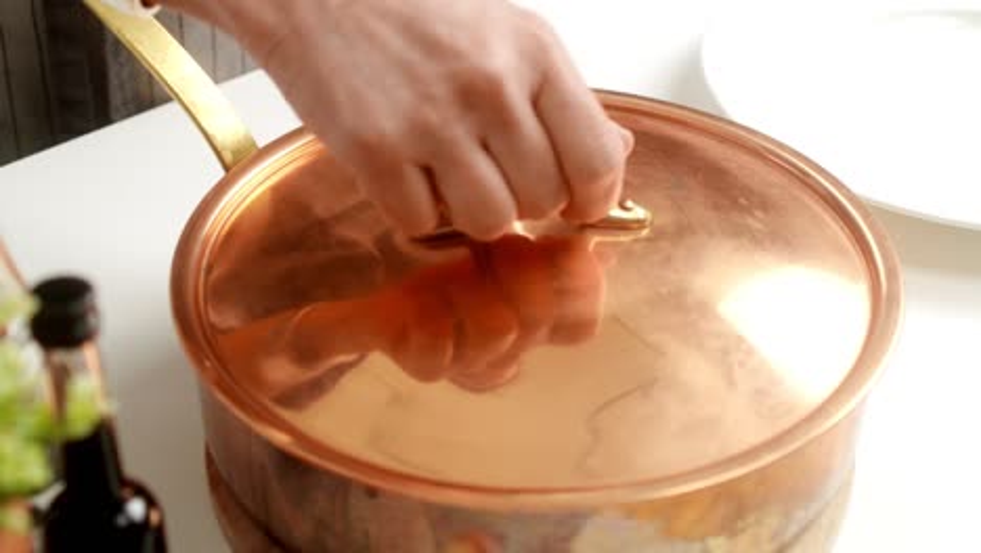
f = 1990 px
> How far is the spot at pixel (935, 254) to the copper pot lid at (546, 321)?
240 millimeters
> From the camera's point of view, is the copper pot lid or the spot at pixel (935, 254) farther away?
the spot at pixel (935, 254)
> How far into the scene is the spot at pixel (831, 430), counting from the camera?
638 millimeters
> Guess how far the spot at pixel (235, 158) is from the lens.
758 millimeters
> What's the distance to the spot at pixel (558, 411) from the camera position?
645 millimeters
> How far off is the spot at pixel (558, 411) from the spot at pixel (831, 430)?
88 millimeters
